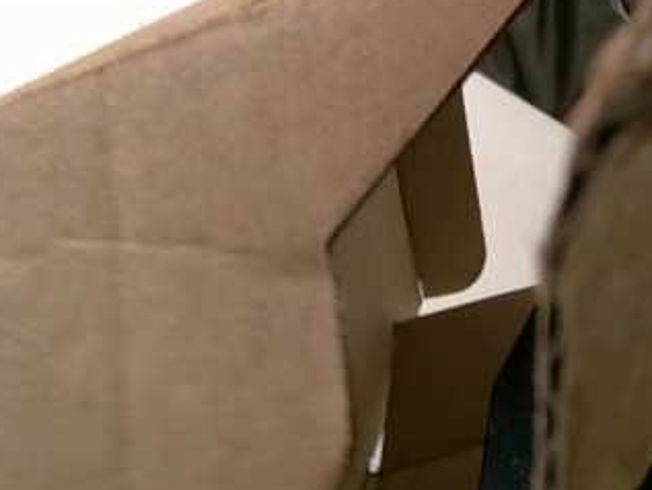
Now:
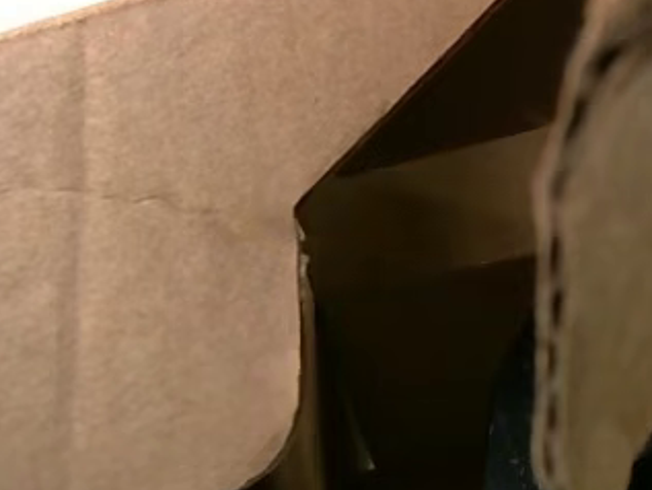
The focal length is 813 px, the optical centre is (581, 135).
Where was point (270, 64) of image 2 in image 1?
moved
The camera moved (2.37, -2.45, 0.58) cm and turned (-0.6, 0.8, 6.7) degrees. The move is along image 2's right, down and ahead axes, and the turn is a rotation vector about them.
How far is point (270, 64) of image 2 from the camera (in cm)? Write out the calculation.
Match in image 1: it moved, so can't triangulate
Estimated depth ≈ 7.1 cm
